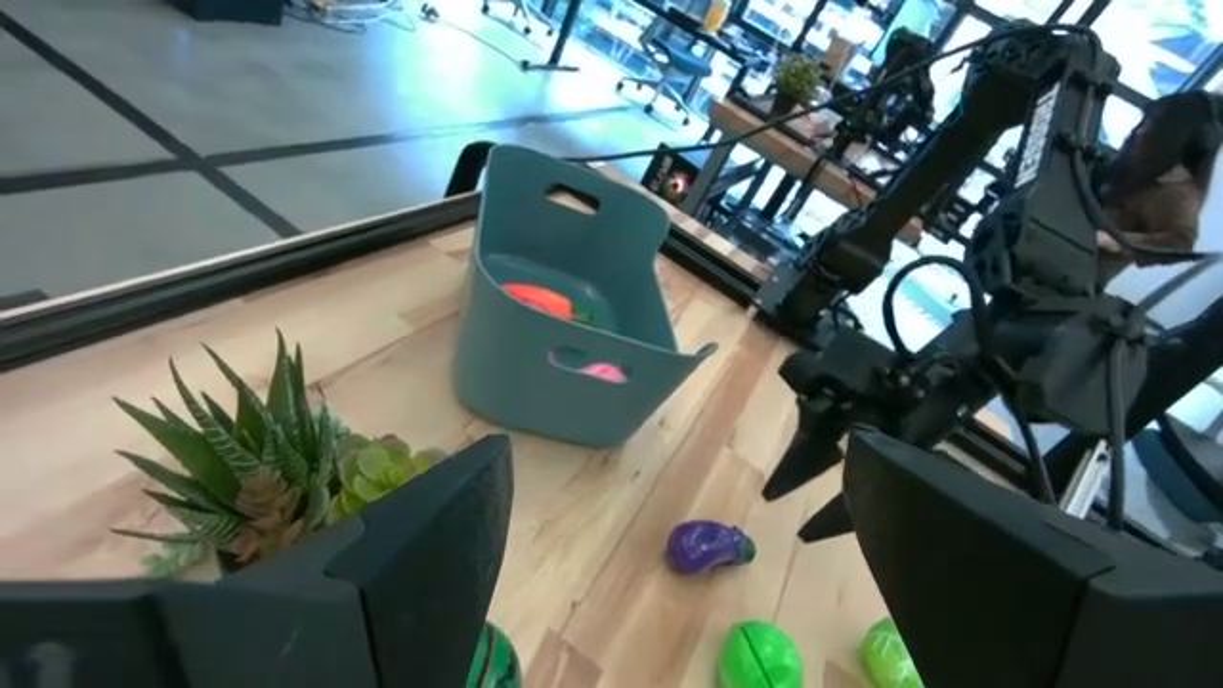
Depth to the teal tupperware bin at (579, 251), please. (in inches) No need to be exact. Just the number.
26
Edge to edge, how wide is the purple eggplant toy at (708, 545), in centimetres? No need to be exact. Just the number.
3
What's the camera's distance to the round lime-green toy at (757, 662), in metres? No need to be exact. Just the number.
0.36
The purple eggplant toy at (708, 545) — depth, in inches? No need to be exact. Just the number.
17
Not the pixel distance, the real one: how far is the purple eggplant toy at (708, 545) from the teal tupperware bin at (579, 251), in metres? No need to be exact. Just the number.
0.34
